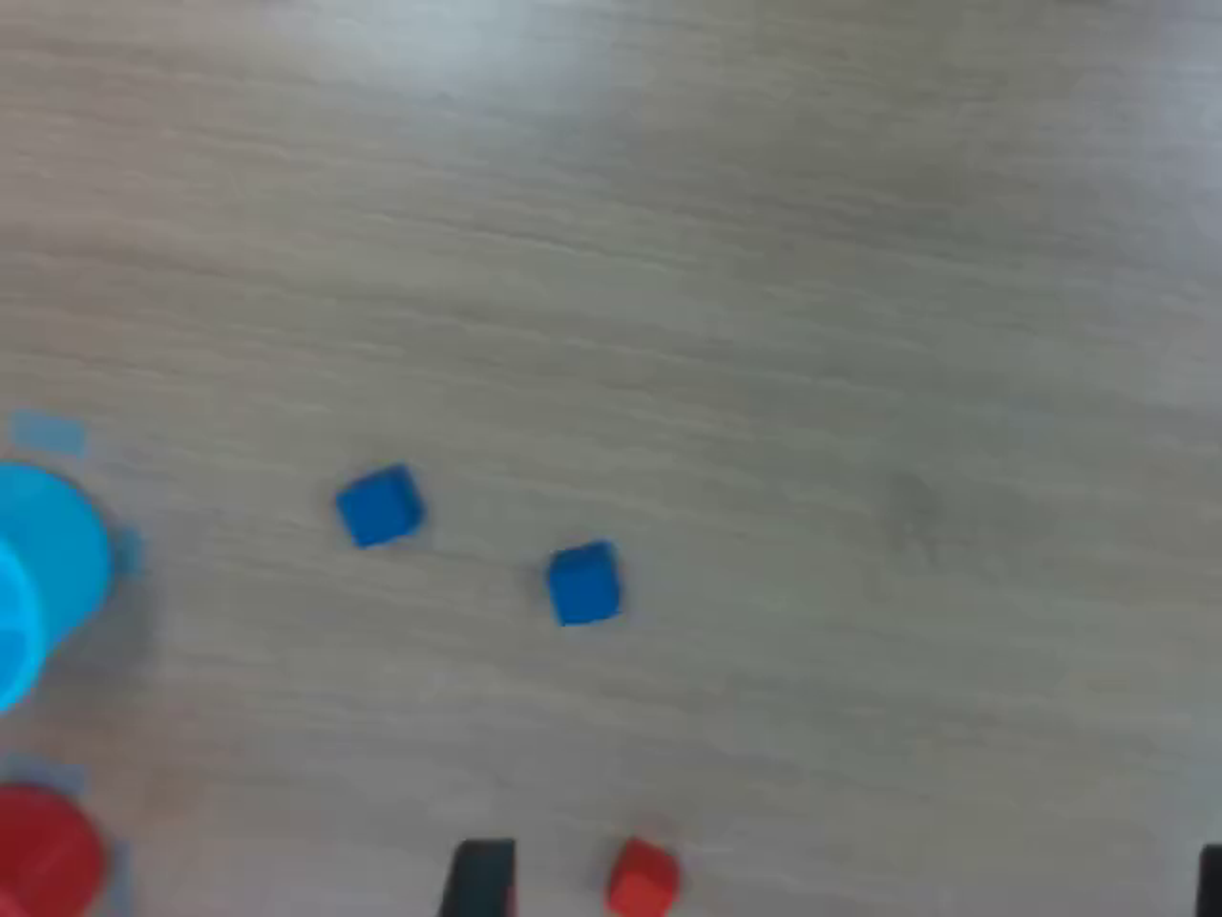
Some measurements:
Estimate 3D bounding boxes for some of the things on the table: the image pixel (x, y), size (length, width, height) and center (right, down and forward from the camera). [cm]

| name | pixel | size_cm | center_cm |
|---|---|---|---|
| blue cube | [386, 505] | [2.8, 2.7, 2.7] | [-9.7, 1.9, 50.0] |
| blue cube | [583, 581] | [2.7, 2.7, 2.8] | [-1.0, 5.2, 50.1] |

